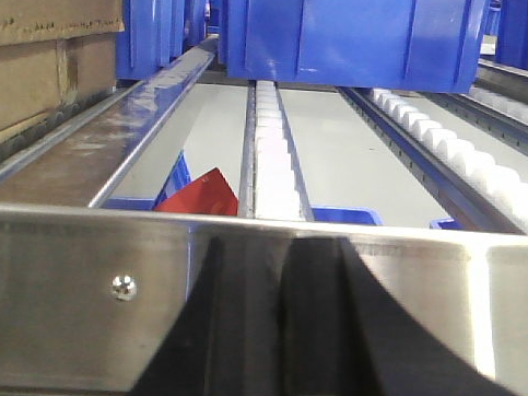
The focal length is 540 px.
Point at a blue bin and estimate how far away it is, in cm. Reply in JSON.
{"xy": [354, 13], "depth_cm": 67.5}
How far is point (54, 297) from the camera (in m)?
0.180
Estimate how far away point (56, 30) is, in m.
0.381
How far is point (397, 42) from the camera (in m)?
0.688
